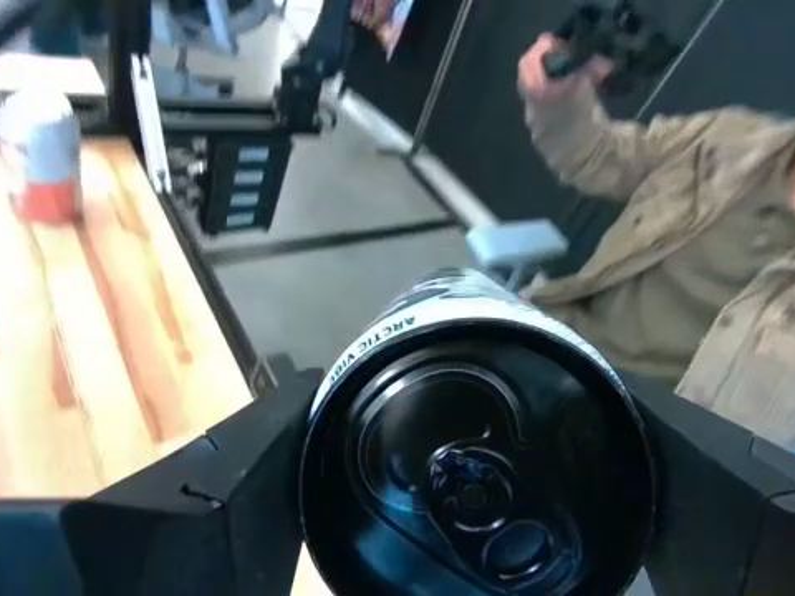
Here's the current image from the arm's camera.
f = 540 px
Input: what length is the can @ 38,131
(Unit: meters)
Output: 0.132 m
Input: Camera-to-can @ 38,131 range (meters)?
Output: 0.481 m
